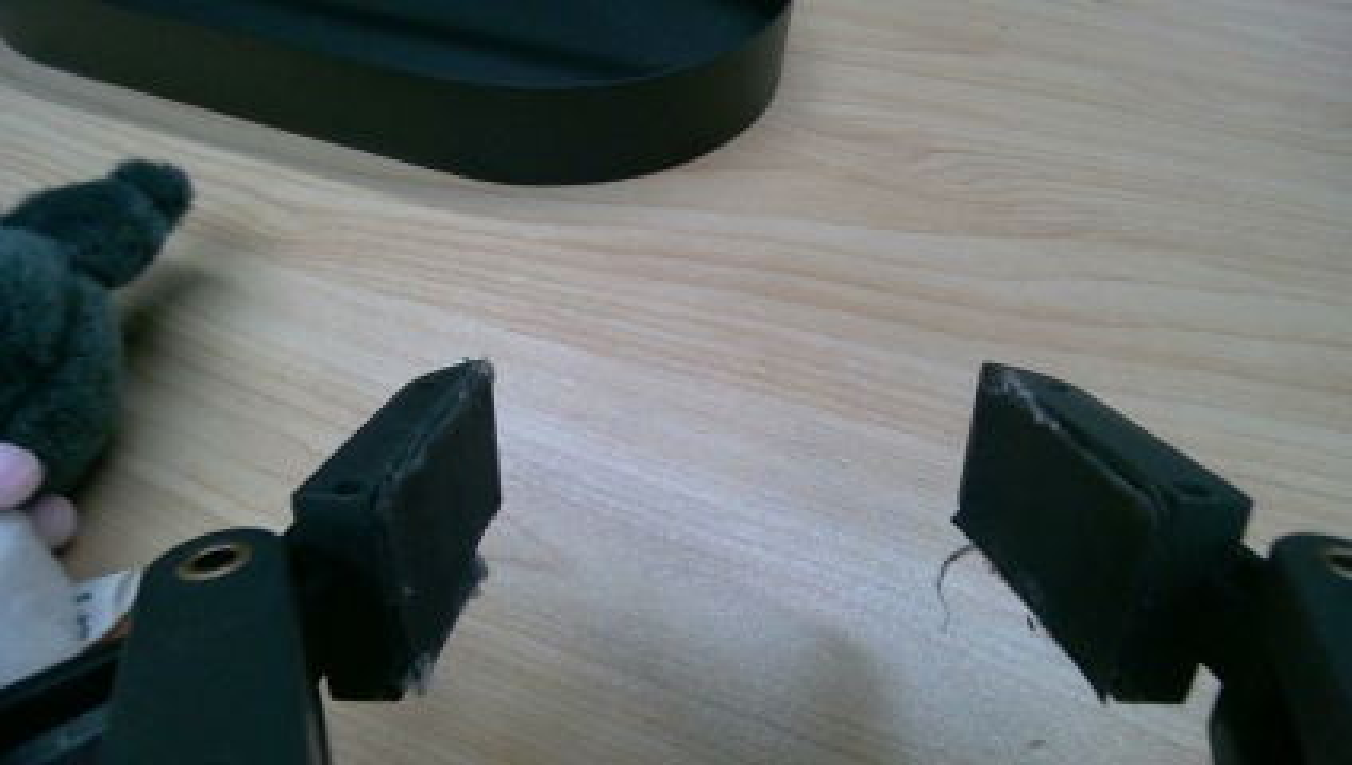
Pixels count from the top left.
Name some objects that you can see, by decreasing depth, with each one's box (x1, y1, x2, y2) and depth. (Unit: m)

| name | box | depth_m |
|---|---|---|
| black oval tray | [0, 0, 791, 185] | 0.172 |
| dark green plush toy | [0, 159, 191, 494] | 0.126 |

